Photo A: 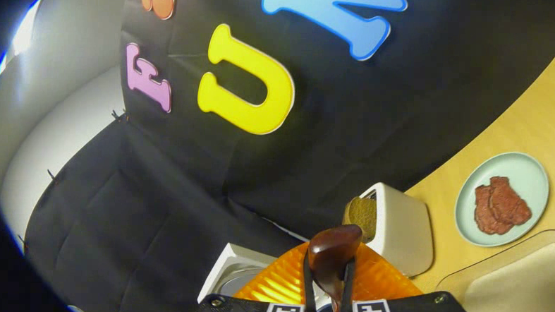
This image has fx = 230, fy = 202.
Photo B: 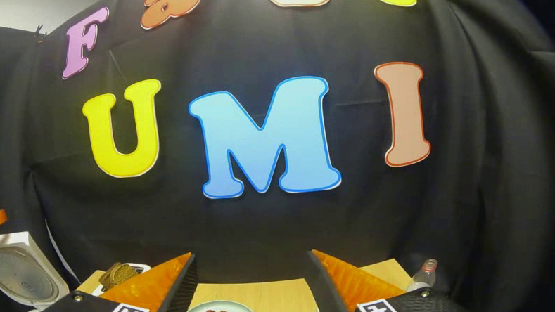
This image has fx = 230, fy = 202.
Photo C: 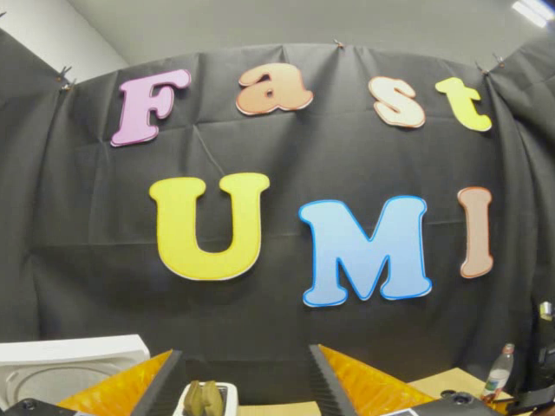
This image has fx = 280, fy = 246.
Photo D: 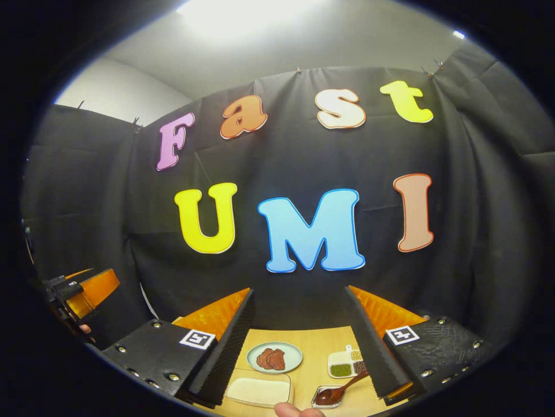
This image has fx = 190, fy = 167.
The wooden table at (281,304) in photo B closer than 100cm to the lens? Yes
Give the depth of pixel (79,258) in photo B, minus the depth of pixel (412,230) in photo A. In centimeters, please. 19.3cm
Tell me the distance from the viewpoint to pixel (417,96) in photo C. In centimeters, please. 79.5cm
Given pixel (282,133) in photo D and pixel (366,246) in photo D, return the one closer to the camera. Pixel (366,246) in photo D
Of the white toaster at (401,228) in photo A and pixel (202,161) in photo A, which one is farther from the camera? Pixel (202,161) in photo A
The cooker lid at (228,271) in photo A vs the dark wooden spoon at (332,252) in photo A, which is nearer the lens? The dark wooden spoon
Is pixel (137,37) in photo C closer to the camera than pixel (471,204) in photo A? No
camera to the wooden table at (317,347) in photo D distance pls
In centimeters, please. 50.2cm
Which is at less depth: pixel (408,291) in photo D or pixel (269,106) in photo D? Pixel (408,291) in photo D
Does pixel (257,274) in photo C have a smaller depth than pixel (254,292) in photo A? No
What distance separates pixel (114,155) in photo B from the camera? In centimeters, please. 54.0cm
